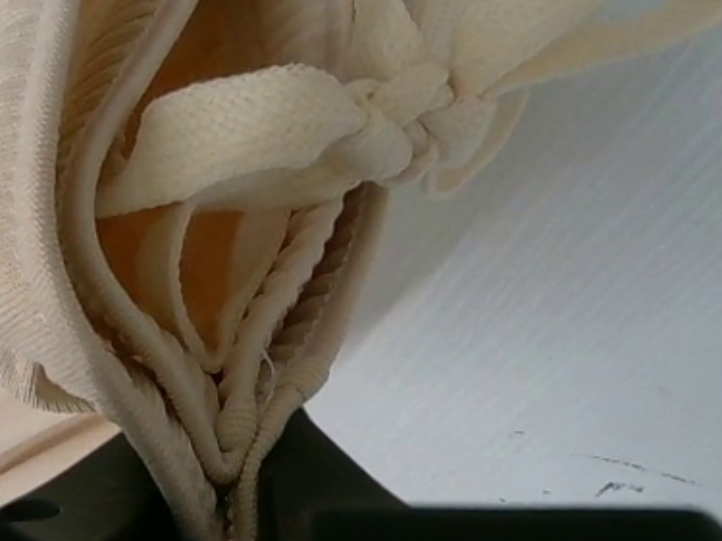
Prompt: which is deeper pixel 124,191 or pixel 478,253
Tell me briefly.
Response: The more distant is pixel 478,253.

Prompt: How far apart are pixel 124,191 and pixel 478,253 in real space, point to point? Tell me briefly.
Response: I get 13.4 centimetres.

Prompt: Could you estimate how far pixel 395,214 is from the camera? Tell me briefly.
Response: Maybe 21.9 centimetres.

Prompt: What depth would a depth sensor at the camera report for pixel 503,424? Tell me briefly.
Response: About 25.7 centimetres from the camera.

Prompt: What is the distance between pixel 395,214 and pixel 503,424, measured point to point? Tell me briefly.
Response: Roughly 8.6 centimetres.

Prompt: Hey, which is nearer the camera, pixel 491,176 or pixel 66,154? Tell me briefly.
Response: Pixel 66,154, by the look of it.

Prompt: what depth is pixel 645,199 at
Tell me briefly.
Response: About 21.2 centimetres from the camera.

